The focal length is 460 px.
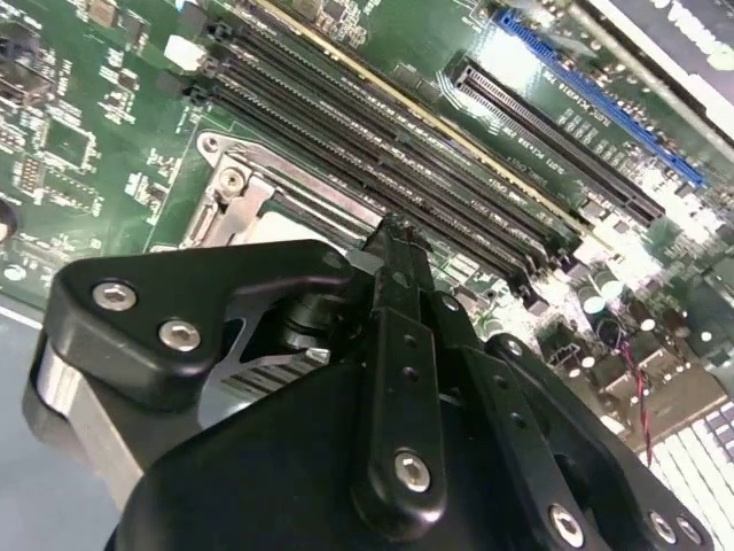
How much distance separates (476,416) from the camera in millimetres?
85

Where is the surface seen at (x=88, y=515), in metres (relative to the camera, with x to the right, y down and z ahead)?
(-0.180, 0.159, 0.294)

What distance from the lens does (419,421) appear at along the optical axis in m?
0.072

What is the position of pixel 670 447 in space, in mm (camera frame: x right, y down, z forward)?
(123, 70, 181)

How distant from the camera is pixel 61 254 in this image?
0.192 metres

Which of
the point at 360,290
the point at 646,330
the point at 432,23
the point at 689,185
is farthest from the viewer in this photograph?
the point at 646,330

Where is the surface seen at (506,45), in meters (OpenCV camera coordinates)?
(0.044, -0.071, 0.140)

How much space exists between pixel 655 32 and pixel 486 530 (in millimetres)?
85

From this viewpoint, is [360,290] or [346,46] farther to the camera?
[346,46]

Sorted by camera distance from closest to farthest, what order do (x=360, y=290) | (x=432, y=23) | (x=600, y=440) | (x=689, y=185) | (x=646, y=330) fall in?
1. (x=600, y=440)
2. (x=360, y=290)
3. (x=432, y=23)
4. (x=689, y=185)
5. (x=646, y=330)

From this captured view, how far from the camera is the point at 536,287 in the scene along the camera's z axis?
0.173m

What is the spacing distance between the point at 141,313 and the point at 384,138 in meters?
0.108

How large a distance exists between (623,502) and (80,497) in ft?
1.095

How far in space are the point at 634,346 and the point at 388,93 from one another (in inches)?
5.95

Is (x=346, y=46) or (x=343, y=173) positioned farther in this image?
(x=343, y=173)

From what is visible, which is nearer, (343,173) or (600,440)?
(600,440)

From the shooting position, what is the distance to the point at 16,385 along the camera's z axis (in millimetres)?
187

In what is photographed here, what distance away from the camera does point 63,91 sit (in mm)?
154

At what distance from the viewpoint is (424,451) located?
2.64 inches

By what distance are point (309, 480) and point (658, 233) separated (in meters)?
0.170

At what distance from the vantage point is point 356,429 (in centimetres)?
7.2

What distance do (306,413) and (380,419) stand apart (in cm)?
1.2

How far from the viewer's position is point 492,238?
17.4cm
